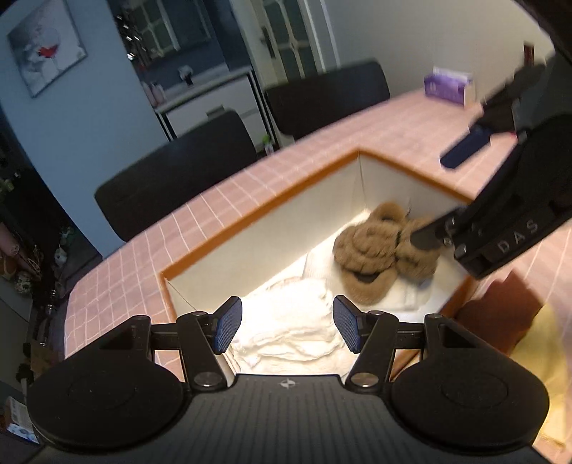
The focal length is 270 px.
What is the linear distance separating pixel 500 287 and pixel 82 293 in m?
0.728

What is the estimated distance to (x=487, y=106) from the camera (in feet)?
0.425

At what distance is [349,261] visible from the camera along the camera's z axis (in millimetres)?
309

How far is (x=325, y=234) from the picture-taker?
0.371 m

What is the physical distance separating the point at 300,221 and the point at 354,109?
56.1 centimetres

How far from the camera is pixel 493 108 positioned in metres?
0.123

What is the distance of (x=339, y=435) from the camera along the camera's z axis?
42 millimetres

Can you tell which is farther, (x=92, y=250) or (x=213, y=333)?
(x=92, y=250)

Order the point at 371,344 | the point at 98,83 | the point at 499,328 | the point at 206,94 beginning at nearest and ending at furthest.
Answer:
the point at 371,344
the point at 499,328
the point at 98,83
the point at 206,94

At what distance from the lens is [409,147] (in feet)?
1.647

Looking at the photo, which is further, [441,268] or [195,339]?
[441,268]

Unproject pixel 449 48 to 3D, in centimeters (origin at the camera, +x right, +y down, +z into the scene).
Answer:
(51.6, -60.8, 56.8)

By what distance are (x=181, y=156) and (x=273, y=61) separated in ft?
4.863

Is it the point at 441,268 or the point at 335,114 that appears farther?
the point at 335,114

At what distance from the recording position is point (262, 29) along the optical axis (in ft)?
4.667

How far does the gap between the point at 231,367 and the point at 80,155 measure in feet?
5.759

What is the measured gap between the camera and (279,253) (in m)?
0.337

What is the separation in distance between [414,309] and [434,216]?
0.112 metres

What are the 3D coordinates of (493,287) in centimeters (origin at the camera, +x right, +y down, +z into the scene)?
(22.6, 5.3, 22.5)

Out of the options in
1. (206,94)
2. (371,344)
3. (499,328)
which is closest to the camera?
(371,344)

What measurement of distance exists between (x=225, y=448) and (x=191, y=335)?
52 mm

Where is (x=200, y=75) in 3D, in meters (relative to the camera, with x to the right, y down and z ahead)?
(-0.748, -1.412, 1.896)

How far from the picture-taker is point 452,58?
0.585 m
